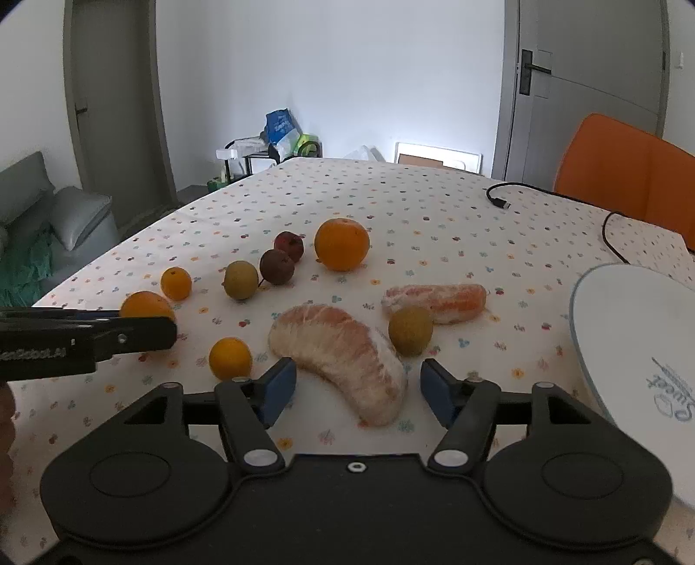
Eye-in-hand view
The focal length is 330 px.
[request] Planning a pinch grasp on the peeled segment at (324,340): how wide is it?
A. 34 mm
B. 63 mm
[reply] A
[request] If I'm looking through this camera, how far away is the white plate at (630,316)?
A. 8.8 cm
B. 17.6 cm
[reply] B
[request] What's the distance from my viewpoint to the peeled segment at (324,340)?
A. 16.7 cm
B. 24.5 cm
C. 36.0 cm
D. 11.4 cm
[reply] A
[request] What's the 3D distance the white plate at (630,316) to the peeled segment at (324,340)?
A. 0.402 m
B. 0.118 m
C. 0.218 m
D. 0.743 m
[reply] C
